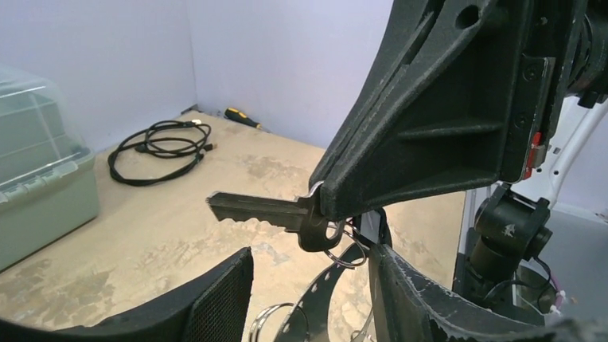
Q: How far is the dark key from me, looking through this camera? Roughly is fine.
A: Around 11 cm
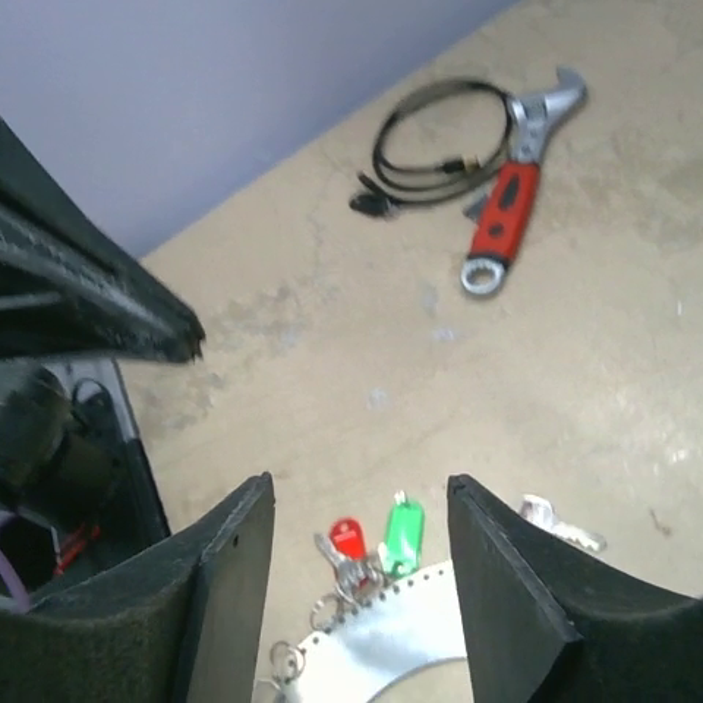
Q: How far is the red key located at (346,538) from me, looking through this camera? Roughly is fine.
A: Around 41 cm
